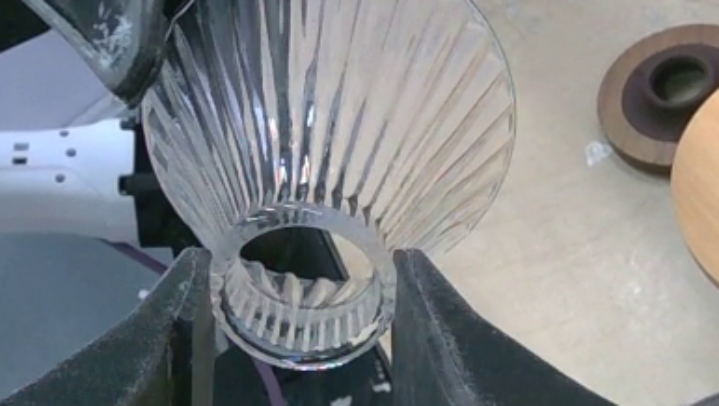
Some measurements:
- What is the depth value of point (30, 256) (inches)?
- 28.8 inches.
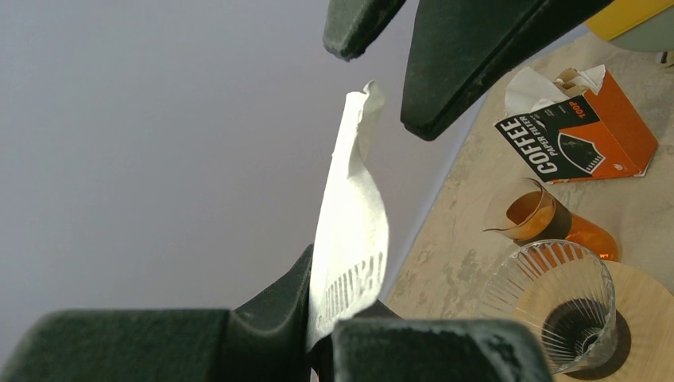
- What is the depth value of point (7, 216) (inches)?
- 20.3 inches.
